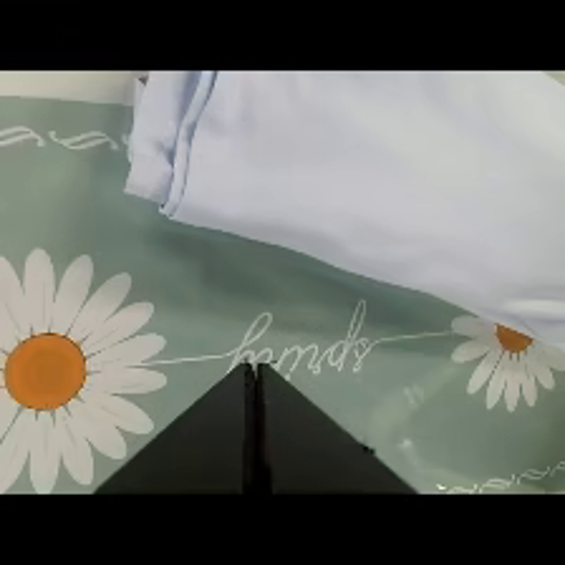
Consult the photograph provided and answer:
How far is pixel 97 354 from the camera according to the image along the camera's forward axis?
1.003ft

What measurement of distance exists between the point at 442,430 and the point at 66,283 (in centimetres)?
26.2

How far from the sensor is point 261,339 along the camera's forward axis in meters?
0.34

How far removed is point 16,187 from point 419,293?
24.6 centimetres

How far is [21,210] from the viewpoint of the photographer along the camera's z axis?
287 mm

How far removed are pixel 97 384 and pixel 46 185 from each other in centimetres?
10.2

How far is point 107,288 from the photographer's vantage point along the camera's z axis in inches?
12.04

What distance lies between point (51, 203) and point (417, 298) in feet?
0.75

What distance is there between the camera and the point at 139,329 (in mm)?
314

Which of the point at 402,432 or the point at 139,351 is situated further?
the point at 402,432

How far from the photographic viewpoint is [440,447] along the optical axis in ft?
1.34

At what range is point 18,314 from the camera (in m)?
0.29

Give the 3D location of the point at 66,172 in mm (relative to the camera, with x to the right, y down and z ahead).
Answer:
(-96, -58, 295)

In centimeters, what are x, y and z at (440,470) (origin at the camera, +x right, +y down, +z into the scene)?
(11.9, 12.0, 40.9)

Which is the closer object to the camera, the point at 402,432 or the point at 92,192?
the point at 92,192

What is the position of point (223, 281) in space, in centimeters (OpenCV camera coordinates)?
(-2.2, -0.6, 33.3)

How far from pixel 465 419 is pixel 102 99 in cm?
30.8

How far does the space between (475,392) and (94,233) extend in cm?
27.6

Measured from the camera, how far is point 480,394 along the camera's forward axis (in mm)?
420

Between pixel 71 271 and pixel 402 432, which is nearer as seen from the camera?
pixel 71 271

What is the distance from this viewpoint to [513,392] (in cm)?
43.4
